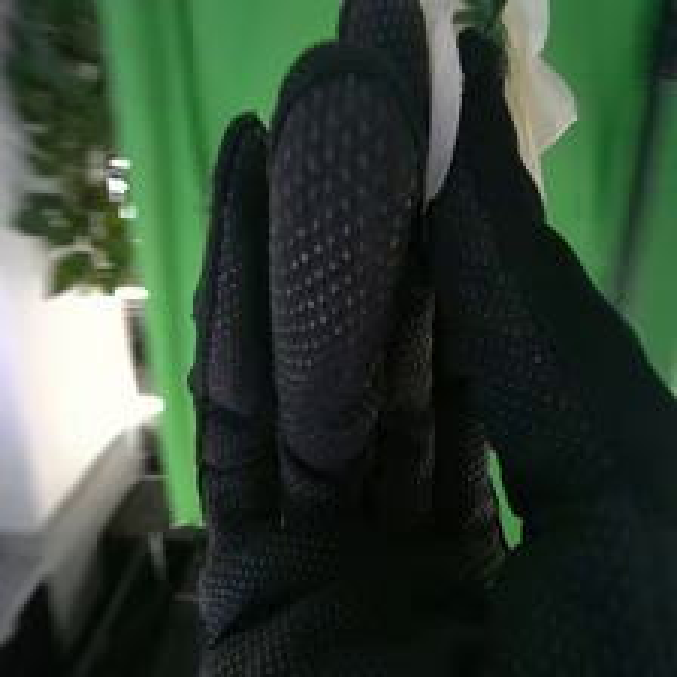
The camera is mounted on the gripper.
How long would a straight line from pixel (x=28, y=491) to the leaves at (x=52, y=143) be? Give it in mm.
1354 mm
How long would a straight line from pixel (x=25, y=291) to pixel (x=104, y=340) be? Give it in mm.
649 mm
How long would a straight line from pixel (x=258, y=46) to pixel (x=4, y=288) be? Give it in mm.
2214 mm
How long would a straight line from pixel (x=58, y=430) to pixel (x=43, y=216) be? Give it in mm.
890 mm
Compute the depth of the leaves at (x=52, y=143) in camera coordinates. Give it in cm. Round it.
225 cm
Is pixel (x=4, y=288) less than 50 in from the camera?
no
